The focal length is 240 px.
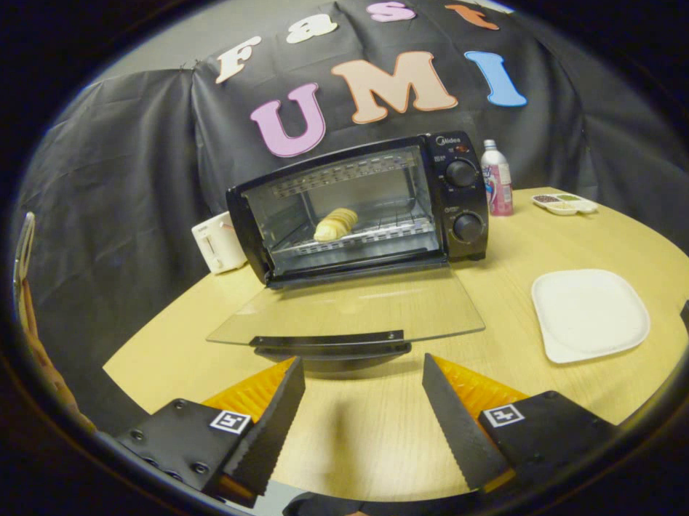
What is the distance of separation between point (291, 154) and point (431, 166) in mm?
700

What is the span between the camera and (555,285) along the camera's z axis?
19.3 cm

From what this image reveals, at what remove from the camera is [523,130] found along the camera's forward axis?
0.521m

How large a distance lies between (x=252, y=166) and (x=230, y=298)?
687 mm

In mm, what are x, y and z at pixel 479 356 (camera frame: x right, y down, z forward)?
(116, 98, 166)

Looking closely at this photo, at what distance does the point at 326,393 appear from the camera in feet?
0.564

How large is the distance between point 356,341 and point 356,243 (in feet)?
0.775

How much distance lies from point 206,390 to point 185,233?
88.9cm

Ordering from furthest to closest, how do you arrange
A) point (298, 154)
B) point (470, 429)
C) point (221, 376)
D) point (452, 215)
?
point (298, 154)
point (452, 215)
point (221, 376)
point (470, 429)

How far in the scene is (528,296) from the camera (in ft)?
0.695

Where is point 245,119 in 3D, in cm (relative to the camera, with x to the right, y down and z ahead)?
(-42.4, -66.0, 76.4)

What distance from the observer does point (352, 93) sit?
0.620m

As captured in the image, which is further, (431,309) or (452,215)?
(452,215)

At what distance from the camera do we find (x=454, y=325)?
0.694ft

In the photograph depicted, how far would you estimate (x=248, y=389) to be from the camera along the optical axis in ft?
0.313

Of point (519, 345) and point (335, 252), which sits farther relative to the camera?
point (335, 252)

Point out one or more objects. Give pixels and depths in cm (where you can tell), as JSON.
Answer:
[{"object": "table", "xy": [366, 424], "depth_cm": 13.5}, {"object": "bread", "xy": [336, 224], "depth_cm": 34.3}, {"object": "oven", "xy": [359, 208]}, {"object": "door handle", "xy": [329, 339], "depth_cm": 16.8}]

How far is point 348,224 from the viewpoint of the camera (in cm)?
36.9
